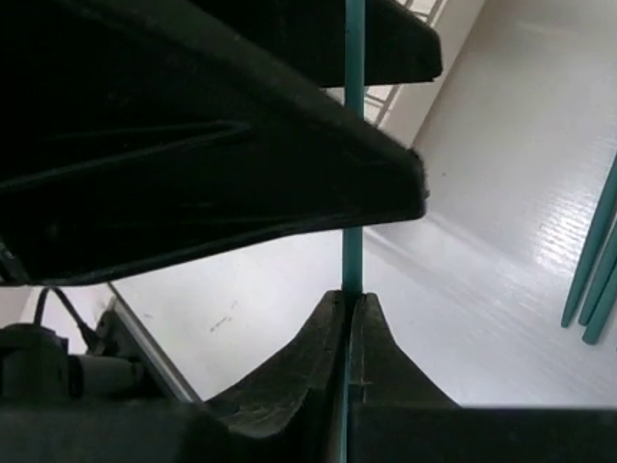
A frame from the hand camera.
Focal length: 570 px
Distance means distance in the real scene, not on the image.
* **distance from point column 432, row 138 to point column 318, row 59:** 23.8 cm
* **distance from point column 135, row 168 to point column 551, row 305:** 25.7 cm
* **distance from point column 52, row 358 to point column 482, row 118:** 39.0 cm
